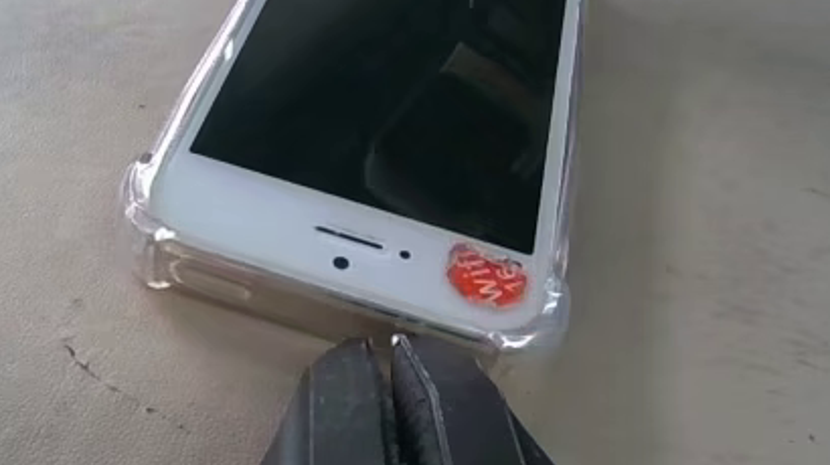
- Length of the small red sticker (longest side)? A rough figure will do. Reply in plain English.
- I make the small red sticker about 10 mm.
